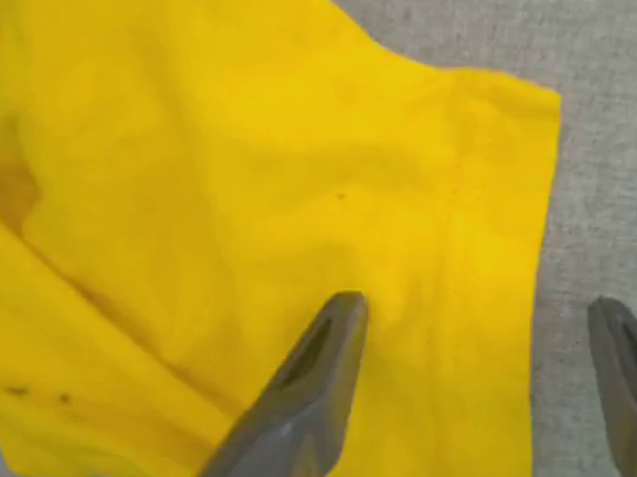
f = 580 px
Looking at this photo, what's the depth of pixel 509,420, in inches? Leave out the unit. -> 4.2
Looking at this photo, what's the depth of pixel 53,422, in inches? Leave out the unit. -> 6.1
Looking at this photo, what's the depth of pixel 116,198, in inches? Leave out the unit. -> 5.8
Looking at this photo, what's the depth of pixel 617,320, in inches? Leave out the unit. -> 3.4
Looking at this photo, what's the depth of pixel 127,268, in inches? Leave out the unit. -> 5.9
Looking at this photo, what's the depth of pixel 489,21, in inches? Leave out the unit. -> 4.4
